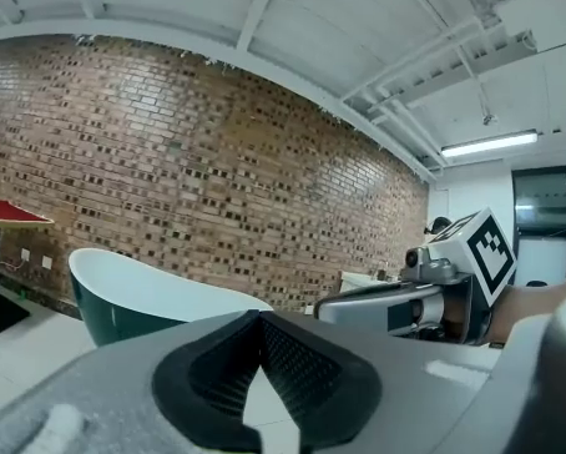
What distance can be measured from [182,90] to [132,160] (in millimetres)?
697

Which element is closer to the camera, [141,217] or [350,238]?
[141,217]

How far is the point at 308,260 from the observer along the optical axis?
1.763 meters

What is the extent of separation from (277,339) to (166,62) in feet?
6.499

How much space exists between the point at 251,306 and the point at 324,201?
1158mm

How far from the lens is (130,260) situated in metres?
1.035

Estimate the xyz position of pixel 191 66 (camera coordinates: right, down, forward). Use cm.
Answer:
(-73.8, -137.1, 117.4)

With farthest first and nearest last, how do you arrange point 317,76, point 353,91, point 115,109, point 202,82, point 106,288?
point 317,76 → point 353,91 → point 202,82 → point 115,109 → point 106,288

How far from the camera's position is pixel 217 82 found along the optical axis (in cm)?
129.0

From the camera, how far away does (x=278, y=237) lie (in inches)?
63.31

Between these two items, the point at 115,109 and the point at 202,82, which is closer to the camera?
the point at 115,109

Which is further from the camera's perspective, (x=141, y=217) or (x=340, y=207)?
(x=340, y=207)

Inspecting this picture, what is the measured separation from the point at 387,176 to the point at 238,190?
1939mm

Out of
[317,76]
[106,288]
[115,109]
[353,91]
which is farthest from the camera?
[317,76]

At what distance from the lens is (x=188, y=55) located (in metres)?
1.151

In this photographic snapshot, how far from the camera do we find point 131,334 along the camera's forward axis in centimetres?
60.7

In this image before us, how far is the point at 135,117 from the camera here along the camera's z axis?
102.4 cm

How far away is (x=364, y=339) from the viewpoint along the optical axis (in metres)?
0.072

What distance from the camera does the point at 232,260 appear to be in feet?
4.700

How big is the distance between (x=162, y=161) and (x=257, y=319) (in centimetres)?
145.3

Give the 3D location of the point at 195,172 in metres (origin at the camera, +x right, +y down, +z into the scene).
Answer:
(-0.646, -0.405, 1.268)

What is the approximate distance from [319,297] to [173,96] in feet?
7.349

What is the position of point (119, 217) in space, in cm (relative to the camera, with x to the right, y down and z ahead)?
(-114.3, -5.8, 103.2)
